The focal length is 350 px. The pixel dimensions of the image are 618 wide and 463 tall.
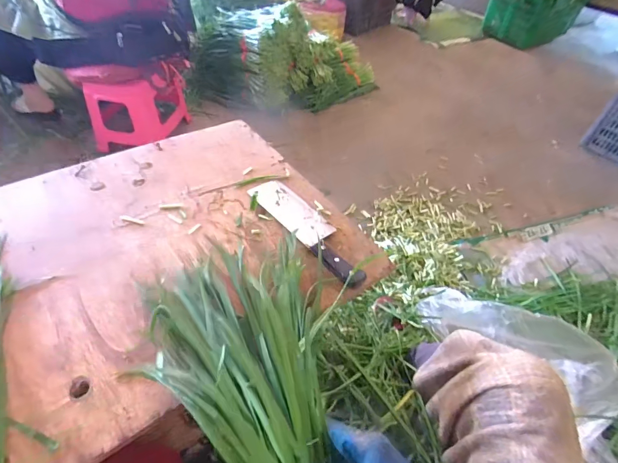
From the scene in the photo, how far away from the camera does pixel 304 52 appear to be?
5.626 ft

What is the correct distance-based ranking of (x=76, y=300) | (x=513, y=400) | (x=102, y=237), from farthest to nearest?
1. (x=102, y=237)
2. (x=76, y=300)
3. (x=513, y=400)

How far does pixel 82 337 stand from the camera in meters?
0.444

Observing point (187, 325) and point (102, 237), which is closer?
point (187, 325)

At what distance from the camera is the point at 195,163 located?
698 mm

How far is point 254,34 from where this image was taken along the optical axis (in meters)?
1.543

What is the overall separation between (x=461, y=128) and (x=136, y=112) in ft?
4.864

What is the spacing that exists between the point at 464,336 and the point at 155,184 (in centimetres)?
61.3

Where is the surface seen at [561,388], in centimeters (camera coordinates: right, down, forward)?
(31.5, 19.6, 43.8)

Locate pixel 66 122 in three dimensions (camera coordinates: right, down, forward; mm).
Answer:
(-1035, -468, 1499)

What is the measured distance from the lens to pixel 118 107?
49.70 inches

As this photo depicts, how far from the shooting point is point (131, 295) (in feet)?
1.592

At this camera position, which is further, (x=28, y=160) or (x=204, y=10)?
(x=204, y=10)

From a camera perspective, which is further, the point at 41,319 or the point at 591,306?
the point at 591,306

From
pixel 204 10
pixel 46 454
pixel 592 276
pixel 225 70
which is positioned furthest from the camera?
pixel 204 10

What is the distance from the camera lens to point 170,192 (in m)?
0.634

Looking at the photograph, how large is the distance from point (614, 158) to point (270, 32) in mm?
1660

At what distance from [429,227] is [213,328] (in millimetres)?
950

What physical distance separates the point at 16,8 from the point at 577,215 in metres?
2.038

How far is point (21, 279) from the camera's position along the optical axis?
489 millimetres

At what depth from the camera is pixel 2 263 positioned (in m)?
0.504

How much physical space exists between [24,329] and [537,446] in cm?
63.1

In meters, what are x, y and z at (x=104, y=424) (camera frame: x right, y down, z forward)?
(-0.225, 0.213, 0.386)
